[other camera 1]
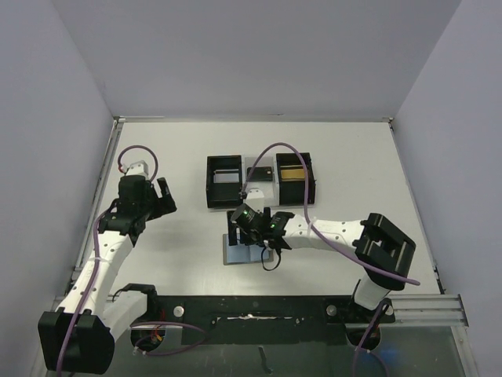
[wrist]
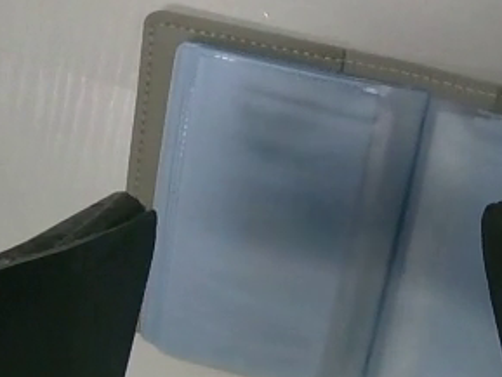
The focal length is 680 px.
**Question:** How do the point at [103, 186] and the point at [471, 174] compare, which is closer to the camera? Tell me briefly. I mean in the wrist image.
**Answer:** The point at [471, 174].

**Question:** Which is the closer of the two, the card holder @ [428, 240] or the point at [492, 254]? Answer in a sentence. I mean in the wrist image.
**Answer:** It looks like the point at [492, 254] is nearer.

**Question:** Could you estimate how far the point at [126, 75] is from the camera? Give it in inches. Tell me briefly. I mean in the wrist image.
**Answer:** Approximately 8.2 inches.

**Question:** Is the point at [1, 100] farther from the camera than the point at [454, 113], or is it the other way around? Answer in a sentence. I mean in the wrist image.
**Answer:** The point at [1, 100] is the farther one.

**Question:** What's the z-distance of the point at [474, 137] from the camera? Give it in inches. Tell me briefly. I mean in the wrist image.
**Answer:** Somewhere near 6.8 inches.

